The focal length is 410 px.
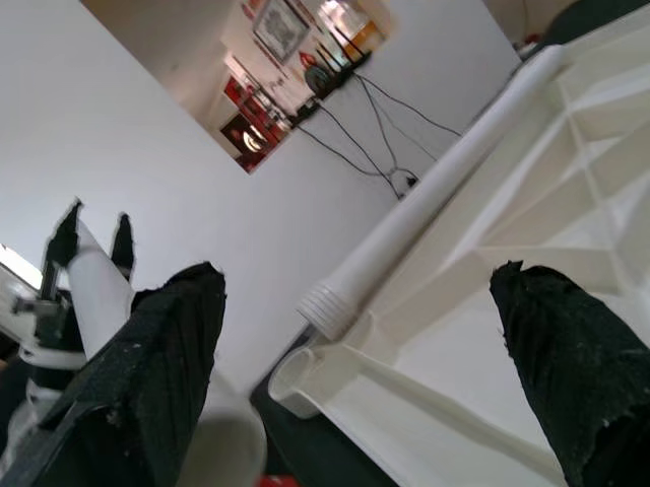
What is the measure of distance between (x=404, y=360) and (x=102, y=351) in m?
0.274

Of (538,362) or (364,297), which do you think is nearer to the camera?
(538,362)

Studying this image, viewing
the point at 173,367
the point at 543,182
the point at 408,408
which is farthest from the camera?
the point at 543,182

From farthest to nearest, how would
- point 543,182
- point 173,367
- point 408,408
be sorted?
point 543,182 > point 408,408 > point 173,367

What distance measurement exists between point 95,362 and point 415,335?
0.283 m

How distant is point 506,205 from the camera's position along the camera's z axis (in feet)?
1.223

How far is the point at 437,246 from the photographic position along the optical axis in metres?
0.385

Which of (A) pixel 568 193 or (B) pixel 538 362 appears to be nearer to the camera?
(B) pixel 538 362

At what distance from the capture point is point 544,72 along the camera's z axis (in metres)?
0.439

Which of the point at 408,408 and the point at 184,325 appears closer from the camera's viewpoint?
the point at 184,325

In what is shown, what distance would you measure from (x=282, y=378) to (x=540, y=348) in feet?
1.045

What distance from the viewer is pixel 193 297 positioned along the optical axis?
0.087m

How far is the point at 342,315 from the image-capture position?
356 millimetres

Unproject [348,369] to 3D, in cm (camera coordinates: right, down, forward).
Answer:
(2.0, 10.2, 32.2)

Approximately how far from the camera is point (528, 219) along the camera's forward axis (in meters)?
0.313

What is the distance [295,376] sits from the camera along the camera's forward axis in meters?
0.358

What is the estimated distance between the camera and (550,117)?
1.403 ft

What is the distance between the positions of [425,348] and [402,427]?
0.080m

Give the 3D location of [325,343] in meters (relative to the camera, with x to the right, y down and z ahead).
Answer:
(0.001, 0.090, 0.356)

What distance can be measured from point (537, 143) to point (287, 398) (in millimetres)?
345

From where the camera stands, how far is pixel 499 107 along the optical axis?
432mm

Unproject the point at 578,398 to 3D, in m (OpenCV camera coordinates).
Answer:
(0.043, 0.027, 0.069)

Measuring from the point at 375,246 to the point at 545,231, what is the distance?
0.481ft
